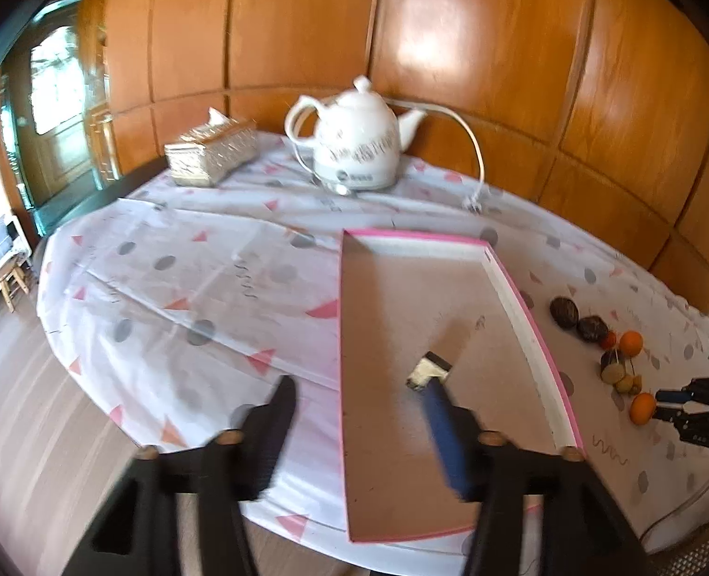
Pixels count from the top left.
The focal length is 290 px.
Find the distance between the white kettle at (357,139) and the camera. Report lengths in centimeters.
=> 40.5
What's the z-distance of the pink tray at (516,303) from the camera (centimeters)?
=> 27.2
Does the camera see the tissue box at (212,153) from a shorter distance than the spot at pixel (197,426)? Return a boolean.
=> false
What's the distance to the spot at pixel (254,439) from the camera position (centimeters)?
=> 6.9
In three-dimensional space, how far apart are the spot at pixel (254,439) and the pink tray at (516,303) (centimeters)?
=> 28.8
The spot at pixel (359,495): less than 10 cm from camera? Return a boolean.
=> false
